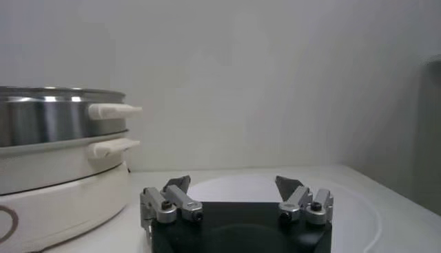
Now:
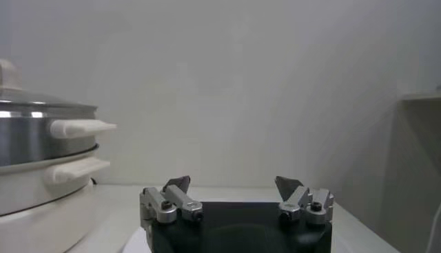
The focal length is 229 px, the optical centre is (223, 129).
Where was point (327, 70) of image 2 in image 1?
[343, 42]
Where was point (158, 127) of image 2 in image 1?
[181, 115]
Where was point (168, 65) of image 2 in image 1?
[184, 55]
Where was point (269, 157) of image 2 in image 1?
[290, 135]
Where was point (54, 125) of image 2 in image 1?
[91, 108]
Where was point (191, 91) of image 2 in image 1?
[209, 78]
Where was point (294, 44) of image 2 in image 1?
[306, 20]
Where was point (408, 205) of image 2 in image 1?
out of view
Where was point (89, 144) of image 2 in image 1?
[121, 126]
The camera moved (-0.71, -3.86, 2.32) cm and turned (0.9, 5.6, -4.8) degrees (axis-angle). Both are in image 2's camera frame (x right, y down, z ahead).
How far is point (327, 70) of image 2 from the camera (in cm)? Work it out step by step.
In image 1: (343, 42)
Lens distortion: small
Without the rotation = (343, 42) rotated by (-0.9, -5.6, 4.8) degrees = (321, 59)
Shift in y = 59 - 70 = -11 px
Pixels from centre = 59 - 129 = -70 px
Depth = (focal length × move down - pixels from centre × move ahead) / shift = (229 × (-3.86) - (-70) × 2.32) / (-11) = (-883.94 - (-162.4)) / (-11) = -721.54 / (-11) = 65.6 cm
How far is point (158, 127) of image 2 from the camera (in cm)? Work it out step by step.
In image 1: (181, 115)
Lens distortion: small
Without the rotation = (181, 115) rotated by (-0.9, -5.6, 4.8) degrees = (159, 114)
Shift in y = 114 - 127 = -13 px
Pixels from centre = 114 - 129 = -15 px
Depth = (focal length × move down - pixels from centre × move ahead) / shift = (229 × (-3.86) - (-15) × 2.32) / (-13) = (-883.94 - (-34.8)) / (-13) = -849.14 / (-13) = 65.3 cm
